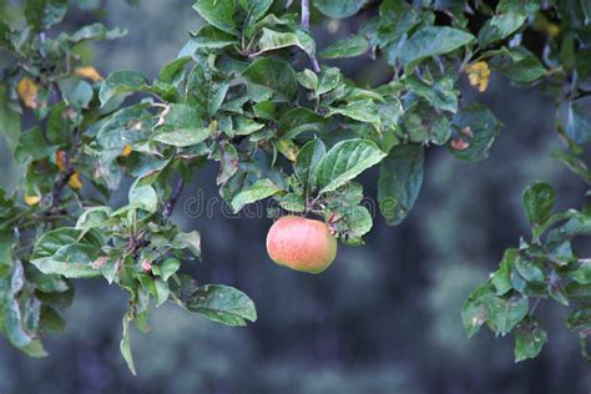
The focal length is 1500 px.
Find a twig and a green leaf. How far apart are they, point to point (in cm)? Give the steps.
Twig: pixel (173, 198), depth ≈ 146.6 cm
Green leaf: pixel (400, 181), depth ≈ 154.3 cm
Gap in the image plane ≈ 22.8 cm
Depth gap = 154.3 - 146.6 = 7.7 cm
Distance = √(gap in the image plane² + depth gap²) = √(22.8² + 7.7²) = 24.1 cm
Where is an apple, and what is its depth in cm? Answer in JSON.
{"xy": [301, 243], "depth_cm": 131.4}
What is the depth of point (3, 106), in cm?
170.0
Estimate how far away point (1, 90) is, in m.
1.694
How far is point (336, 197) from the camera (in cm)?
131.0
